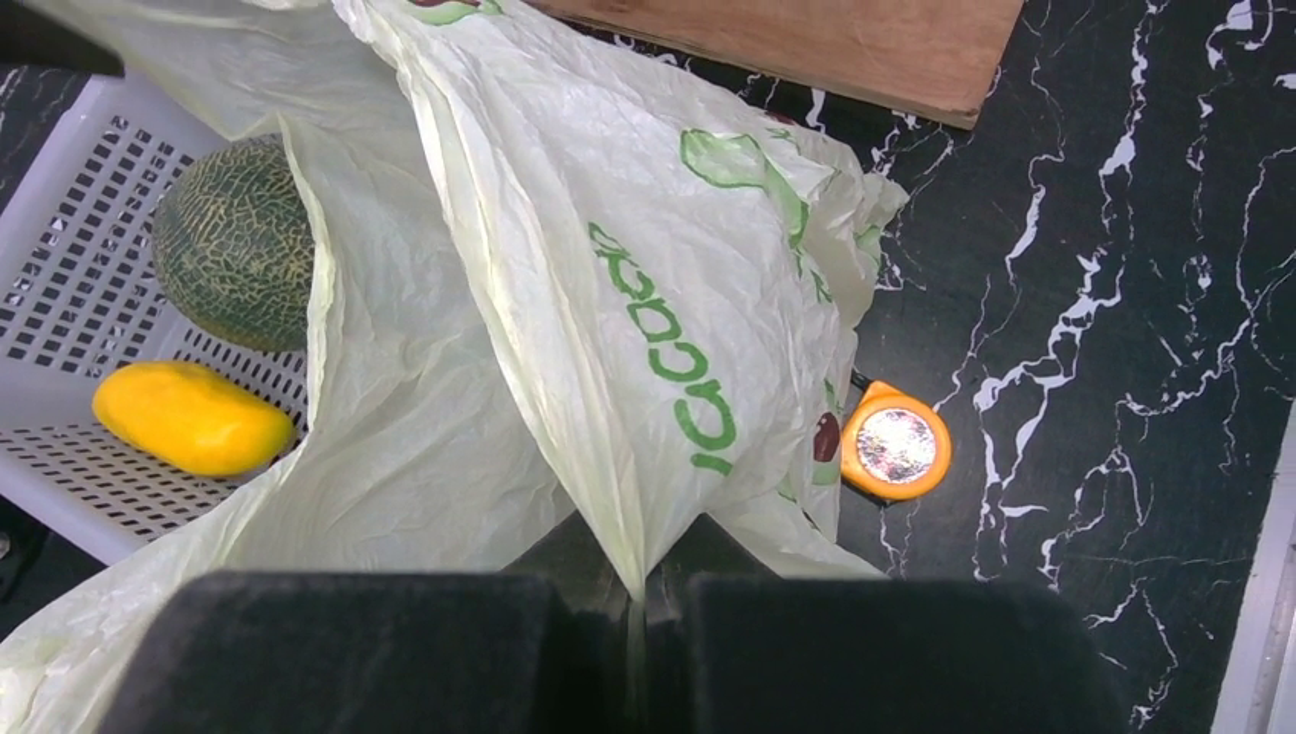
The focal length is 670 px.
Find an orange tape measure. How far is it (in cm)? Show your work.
Location: (897, 450)
Endpoints: (872, 493), (910, 396)
Apparent size = √((910 − 872)² + (493 − 396)²) = 104 px
Physical size ≈ 5.6 cm
Distance from the camera = focal length × physical size ÷ apparent size = 670 × 5.6 ÷ 104 = 36.1 cm
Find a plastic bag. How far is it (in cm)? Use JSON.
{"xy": [596, 274], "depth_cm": 10.8}
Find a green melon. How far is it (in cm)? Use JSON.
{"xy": [231, 228], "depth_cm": 33.1}
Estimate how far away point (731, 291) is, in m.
0.12
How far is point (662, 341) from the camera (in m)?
0.11
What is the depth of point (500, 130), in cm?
11.3
